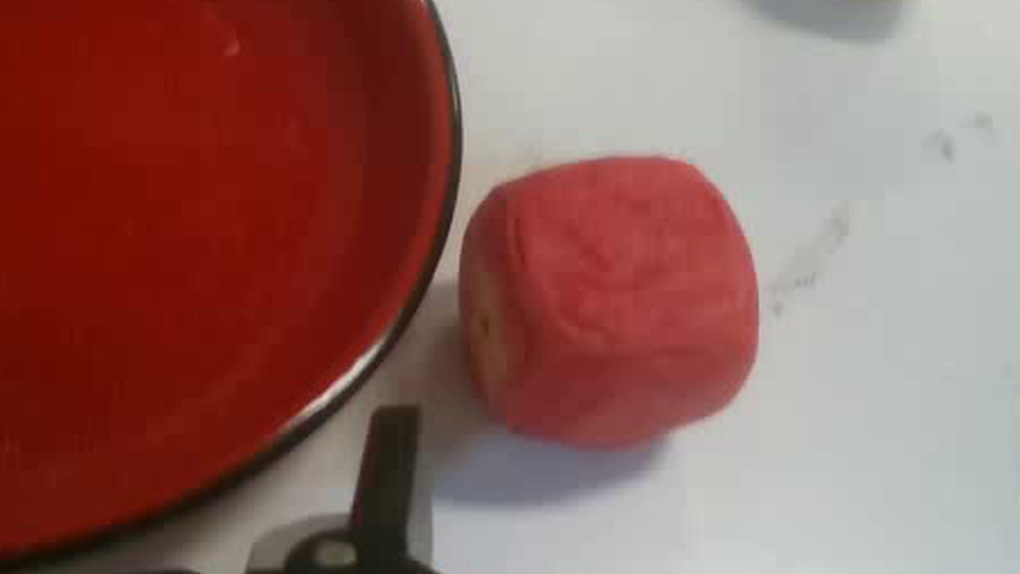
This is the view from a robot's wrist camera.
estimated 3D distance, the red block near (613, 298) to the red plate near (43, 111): 6 inches
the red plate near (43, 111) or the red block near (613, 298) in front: the red block
